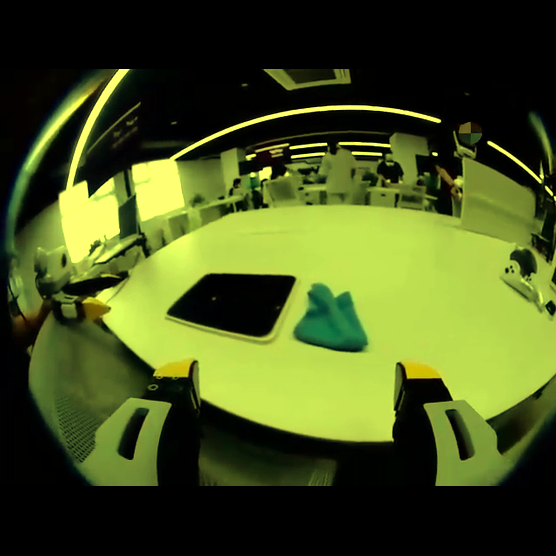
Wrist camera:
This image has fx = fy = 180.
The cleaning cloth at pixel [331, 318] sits 23.2 cm from the camera.
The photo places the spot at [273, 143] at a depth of 530.0 cm.
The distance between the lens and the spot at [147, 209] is 382.0 cm.
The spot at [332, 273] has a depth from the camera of 35.8 cm.
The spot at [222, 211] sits 420.6 cm from the camera.
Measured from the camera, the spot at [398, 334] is 20.4 cm away.
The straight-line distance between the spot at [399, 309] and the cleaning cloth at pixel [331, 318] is 11.5 cm.
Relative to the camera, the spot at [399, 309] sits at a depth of 24.3 cm.
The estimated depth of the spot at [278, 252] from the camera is 48.7 cm.
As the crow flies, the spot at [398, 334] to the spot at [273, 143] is 725.1 cm.
